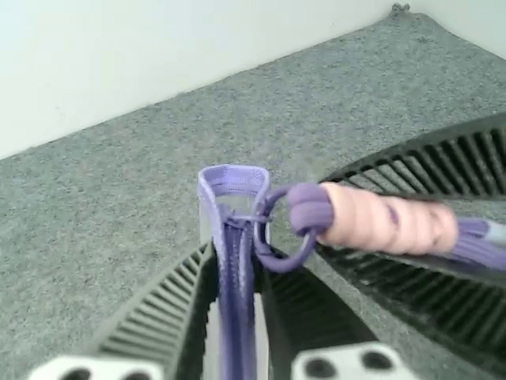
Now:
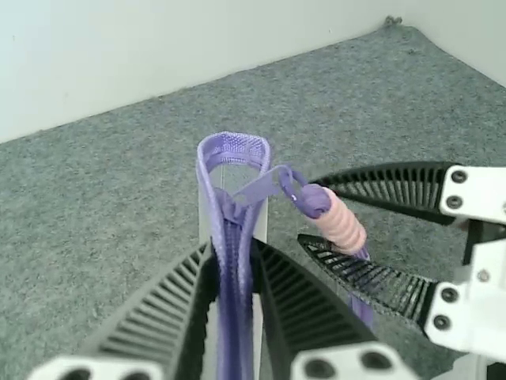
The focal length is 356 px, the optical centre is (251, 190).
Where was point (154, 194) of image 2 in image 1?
[153, 209]
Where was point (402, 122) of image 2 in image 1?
[418, 115]
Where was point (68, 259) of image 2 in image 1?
[61, 287]
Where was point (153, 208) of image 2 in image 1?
[152, 225]
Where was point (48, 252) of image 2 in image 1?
[39, 281]
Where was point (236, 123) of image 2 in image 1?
[238, 127]
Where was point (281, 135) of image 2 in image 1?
[288, 137]
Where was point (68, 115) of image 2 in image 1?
[59, 129]
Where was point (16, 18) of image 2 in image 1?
out of view
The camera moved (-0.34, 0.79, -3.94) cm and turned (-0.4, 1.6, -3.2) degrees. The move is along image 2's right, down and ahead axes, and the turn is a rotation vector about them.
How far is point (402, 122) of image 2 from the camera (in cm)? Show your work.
Match in image 1: (418, 115)
Lens distortion: small
With the camera's turn undone = (418, 115) rotated by (0.4, -1.6, 3.2) degrees = (410, 122)
Parallax in x = 410 − 402 = 8 px, too small to triangulate
Depth ≈ 55.5 cm
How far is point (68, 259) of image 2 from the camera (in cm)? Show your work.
Match in image 1: (61, 287)
Lens distortion: small
With the camera's turn undone = (61, 287) rotated by (0.4, -1.6, 3.2) degrees = (43, 275)
Parallax in x = 43 − 68 = -25 px
Pixels from centre = 43 − 251 = -208 px
Depth = (focal length × move right − pixels from centre × move ahead) / parallax = (356 × (-0.34) − (-208) × (-3.94)) / (-25) = (-121.04 − 819.52) / (-25) = -940.56 / (-25) = 37.6 cm
